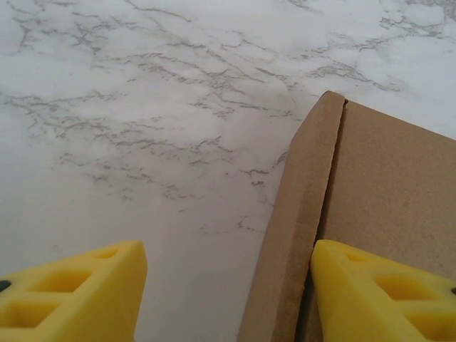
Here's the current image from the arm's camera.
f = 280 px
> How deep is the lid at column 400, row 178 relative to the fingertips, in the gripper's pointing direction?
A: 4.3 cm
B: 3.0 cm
B: 3.0 cm
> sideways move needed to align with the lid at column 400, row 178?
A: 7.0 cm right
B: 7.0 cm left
A: 7.0 cm right
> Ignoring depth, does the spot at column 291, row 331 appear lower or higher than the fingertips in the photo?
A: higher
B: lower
B: lower
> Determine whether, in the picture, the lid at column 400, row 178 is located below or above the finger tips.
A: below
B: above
B: above
